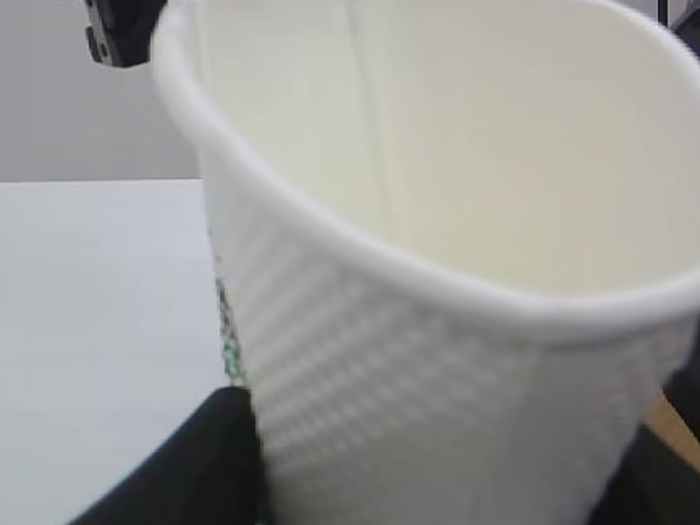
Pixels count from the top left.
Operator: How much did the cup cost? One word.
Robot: Unknown
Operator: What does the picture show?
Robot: A close-up of a white, ridged paper cup in front of the camera, with a pale surface behind it and dark, blurry shapes around it.
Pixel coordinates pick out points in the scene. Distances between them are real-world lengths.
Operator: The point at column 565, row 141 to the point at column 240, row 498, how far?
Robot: ~6.8 cm
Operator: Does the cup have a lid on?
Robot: No, it's open
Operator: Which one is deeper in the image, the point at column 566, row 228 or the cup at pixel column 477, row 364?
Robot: the point at column 566, row 228
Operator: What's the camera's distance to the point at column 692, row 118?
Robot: ~9.5 cm
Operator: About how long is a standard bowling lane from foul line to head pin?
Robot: It is about 18 metres (60 feet) long.
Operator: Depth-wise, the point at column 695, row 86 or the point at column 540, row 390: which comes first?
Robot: the point at column 540, row 390
